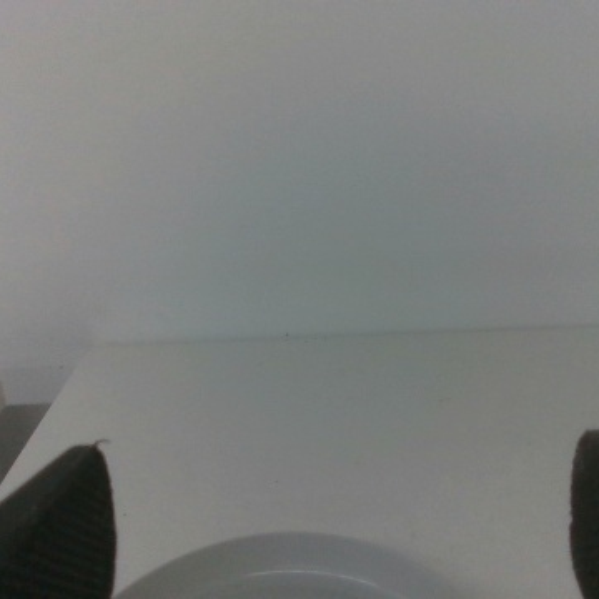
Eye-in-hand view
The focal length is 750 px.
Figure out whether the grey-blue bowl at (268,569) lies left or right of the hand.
left
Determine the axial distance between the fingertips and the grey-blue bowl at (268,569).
0.204 metres
